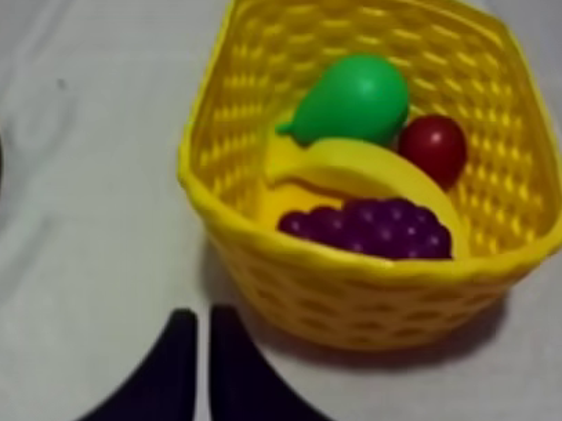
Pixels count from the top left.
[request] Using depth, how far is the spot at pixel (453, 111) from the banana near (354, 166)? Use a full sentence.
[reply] The distance from the spot at pixel (453, 111) to the banana near (354, 166) is 91mm.
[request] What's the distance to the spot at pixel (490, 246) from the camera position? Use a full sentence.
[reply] The spot at pixel (490, 246) has a depth from the camera of 281mm.
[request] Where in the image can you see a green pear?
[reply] (354, 101)
